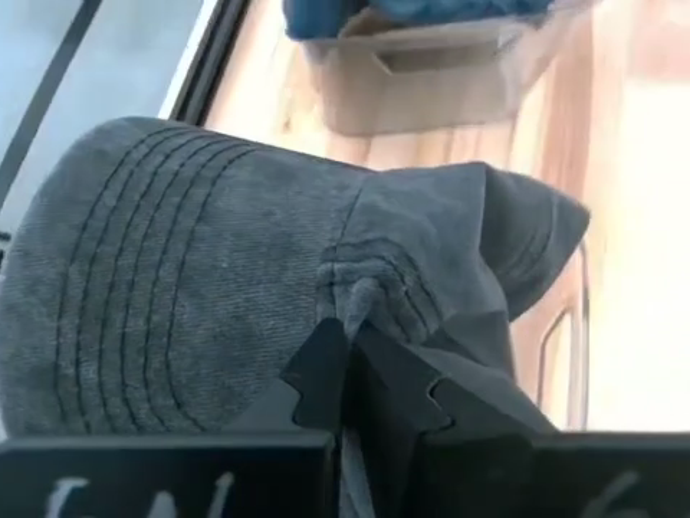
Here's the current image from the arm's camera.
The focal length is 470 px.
Operator: Does the point at (679, 121) lie beyond 5 inches of the camera?
Robot: Yes
Operator: What is the depth value of the point at (618, 52)?
Robot: 14.1 inches
Operator: Say how much deeper the point at (74, 117) sits than the point at (293, 115).
Robot: 42.4 inches
